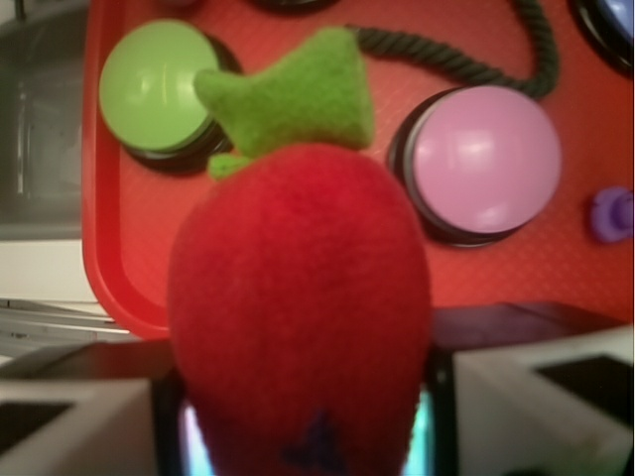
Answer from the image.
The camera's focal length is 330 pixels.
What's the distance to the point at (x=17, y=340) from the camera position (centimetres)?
22.3
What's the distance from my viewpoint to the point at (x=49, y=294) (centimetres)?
21.7
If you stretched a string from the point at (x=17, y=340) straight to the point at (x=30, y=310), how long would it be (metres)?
0.028
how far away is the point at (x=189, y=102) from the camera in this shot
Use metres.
0.164
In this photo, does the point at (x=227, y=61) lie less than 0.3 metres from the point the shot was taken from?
yep
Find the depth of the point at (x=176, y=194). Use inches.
7.9
